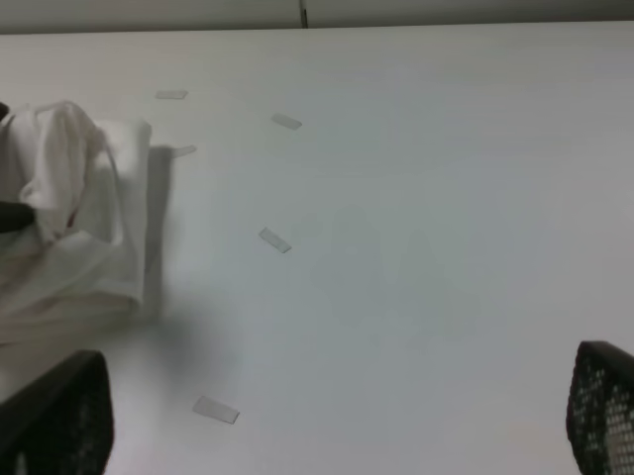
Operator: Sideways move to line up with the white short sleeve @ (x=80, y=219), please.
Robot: left 15.3 cm
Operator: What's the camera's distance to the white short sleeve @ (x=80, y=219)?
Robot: 38.3 cm
